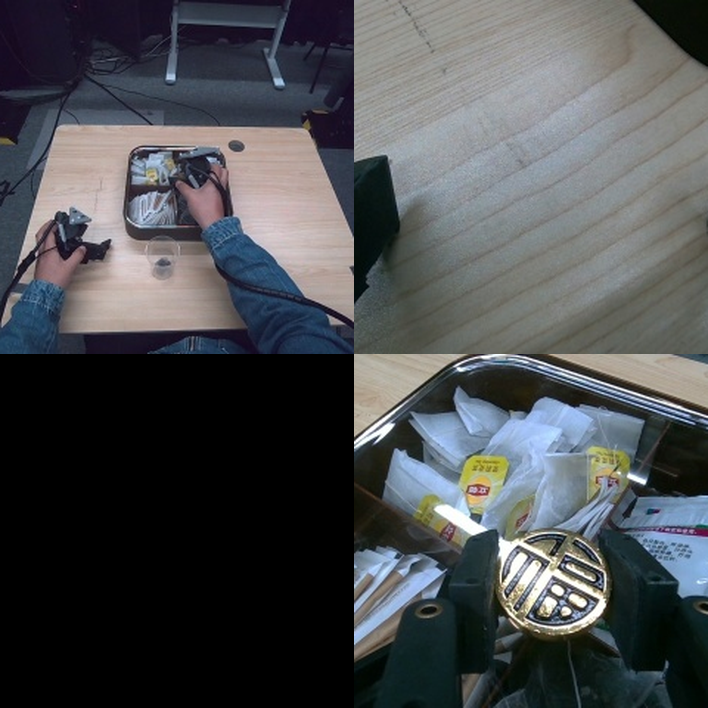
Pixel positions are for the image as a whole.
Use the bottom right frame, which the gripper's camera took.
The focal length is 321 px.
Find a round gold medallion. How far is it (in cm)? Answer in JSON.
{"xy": [555, 585], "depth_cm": 8.7}
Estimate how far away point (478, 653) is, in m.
0.074
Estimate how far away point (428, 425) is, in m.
0.179
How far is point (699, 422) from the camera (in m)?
0.159
